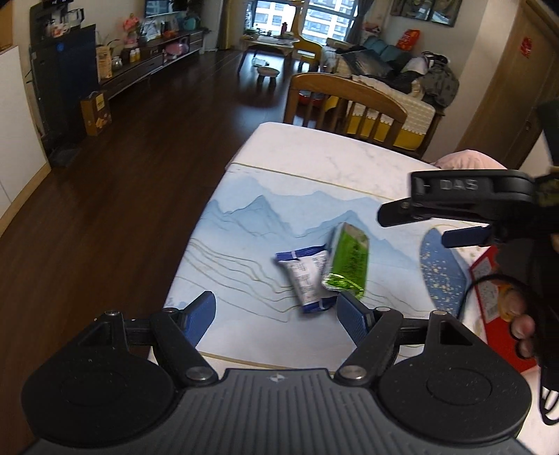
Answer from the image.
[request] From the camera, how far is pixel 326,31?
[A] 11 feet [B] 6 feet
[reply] [A]
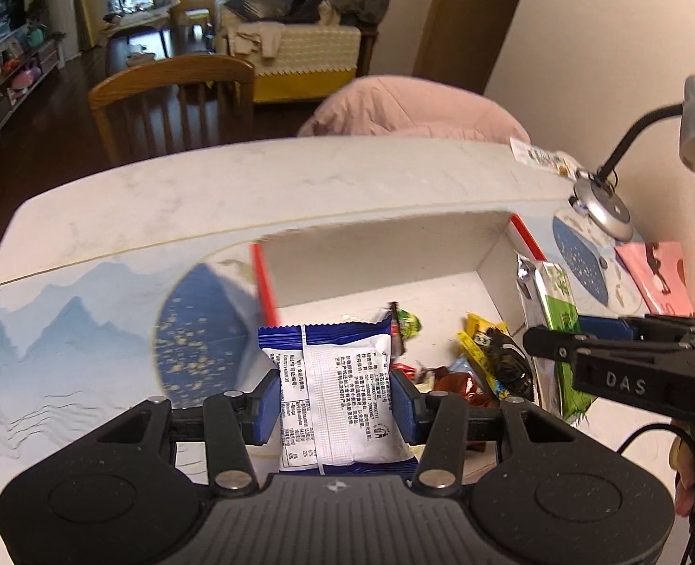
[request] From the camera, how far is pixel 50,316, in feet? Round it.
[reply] 1 foot.
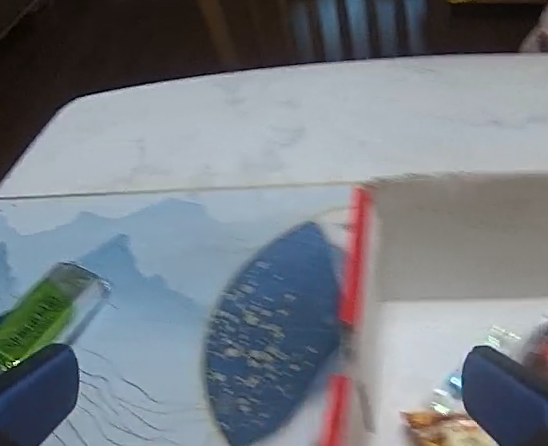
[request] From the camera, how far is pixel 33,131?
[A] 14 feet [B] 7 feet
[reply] [B]
